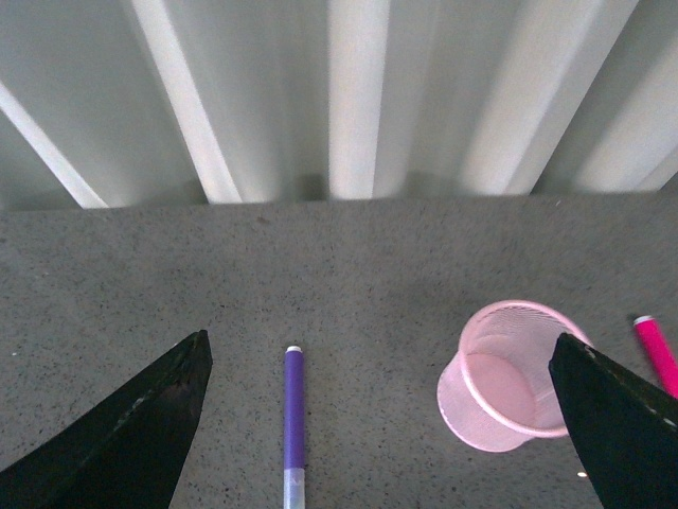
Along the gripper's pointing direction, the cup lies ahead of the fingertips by 17.7 centimeters.
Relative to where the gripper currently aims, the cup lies 11.9 centimeters right and 17.7 centimeters down.
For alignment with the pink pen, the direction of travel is right.
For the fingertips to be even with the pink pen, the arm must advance 21.7 centimeters.
